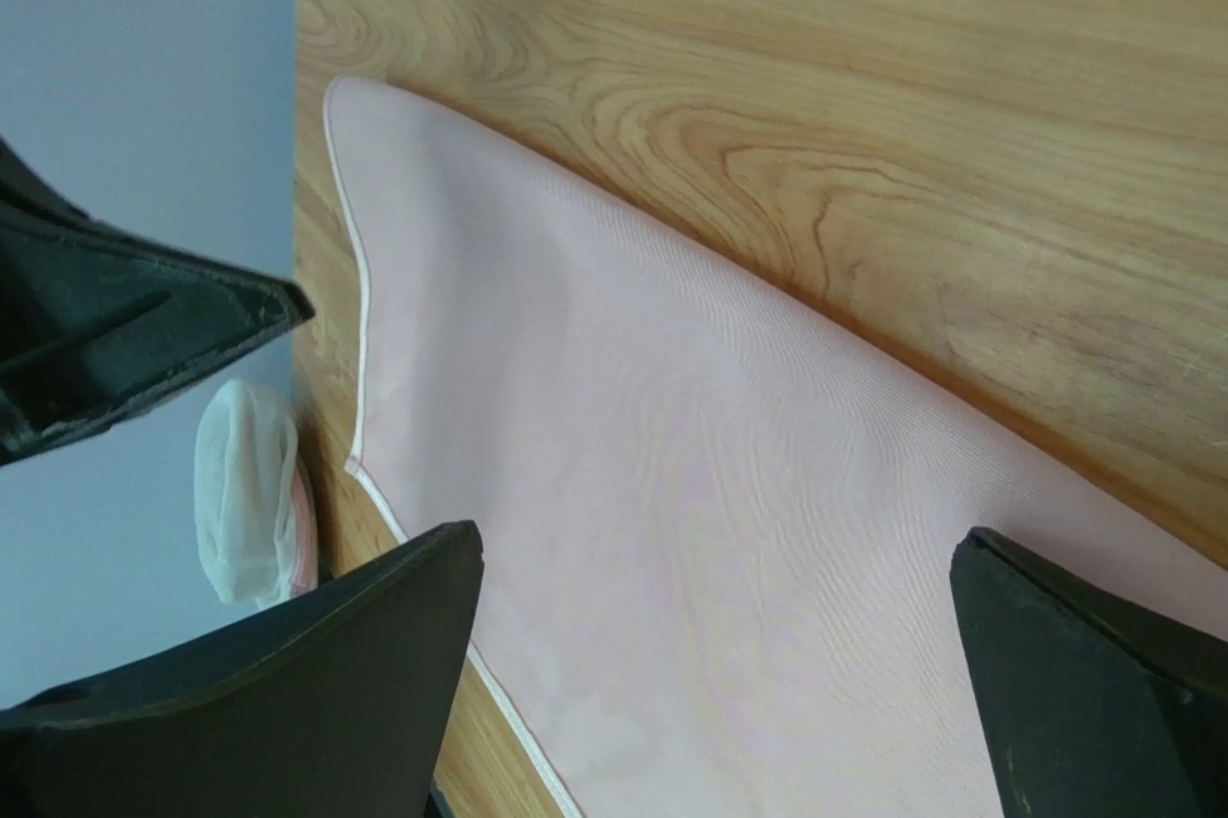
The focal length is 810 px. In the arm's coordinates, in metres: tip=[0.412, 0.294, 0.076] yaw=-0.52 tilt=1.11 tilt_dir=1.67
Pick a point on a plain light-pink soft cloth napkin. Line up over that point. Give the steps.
Plain light-pink soft cloth napkin: pixel (727, 482)
Where the gripper would land: (902, 513)
Gap right in the picture: about -0.062 m
Gap up in the picture: about 0.002 m
Picture right, in the arm's axes = (cos(yaw), sin(yaw)) = (cos(-0.52), sin(-0.52)) = (0.868, -0.497)
Picture up, in the arm's axes = (-sin(yaw), cos(yaw)) = (0.497, 0.868)
Move = gap right * picture right + gap up * picture up = -0.062 * (0.868, -0.497) + 0.002 * (0.497, 0.868) = (-0.053, 0.033) m
Target = tip + move = (0.412, 0.294) + (-0.053, 0.033) = (0.359, 0.327) m
Length of the move = sqrt((-0.053)^2 + 0.033^2) = 0.062 m
Lined up to begin with (within 0.02 m)? 0.062 >= 0.02, so no
